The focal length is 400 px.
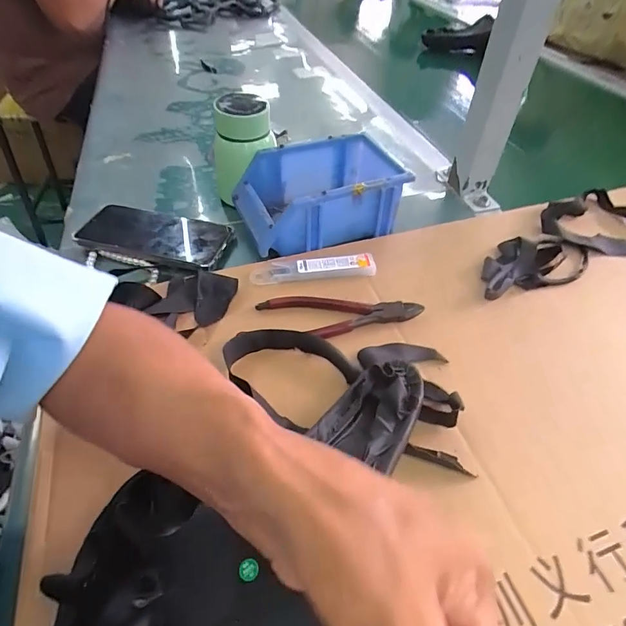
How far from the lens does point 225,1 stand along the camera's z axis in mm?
1472

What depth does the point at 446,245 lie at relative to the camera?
0.445 m

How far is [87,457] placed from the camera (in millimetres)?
295

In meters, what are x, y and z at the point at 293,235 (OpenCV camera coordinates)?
(-0.021, -0.081, 0.416)

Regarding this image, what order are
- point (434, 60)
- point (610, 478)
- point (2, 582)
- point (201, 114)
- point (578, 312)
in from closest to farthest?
point (2, 582), point (610, 478), point (578, 312), point (201, 114), point (434, 60)

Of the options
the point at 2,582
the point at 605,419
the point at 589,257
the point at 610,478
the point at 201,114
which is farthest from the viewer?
the point at 201,114

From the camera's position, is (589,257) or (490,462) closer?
(490,462)

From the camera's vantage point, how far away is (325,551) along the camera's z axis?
129mm

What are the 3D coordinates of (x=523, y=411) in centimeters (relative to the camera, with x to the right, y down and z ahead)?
(16.8, 7.9, 31.8)

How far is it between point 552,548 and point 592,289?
0.273 m

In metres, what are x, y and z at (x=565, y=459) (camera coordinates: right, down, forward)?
(0.182, 0.106, 0.287)

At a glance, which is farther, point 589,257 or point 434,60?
point 434,60

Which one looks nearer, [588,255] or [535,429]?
[535,429]

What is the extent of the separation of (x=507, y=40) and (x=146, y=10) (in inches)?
55.74

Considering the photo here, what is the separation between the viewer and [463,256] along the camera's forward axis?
43.4cm

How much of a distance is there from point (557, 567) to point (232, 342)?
0.889 feet

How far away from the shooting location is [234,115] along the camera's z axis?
1.477 ft

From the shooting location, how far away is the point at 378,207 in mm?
448

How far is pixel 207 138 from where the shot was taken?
683 millimetres

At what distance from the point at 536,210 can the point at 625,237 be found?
0.103 meters

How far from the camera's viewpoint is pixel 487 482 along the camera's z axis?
274 mm

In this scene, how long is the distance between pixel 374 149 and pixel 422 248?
0.158 meters

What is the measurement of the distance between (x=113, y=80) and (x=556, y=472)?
3.437ft
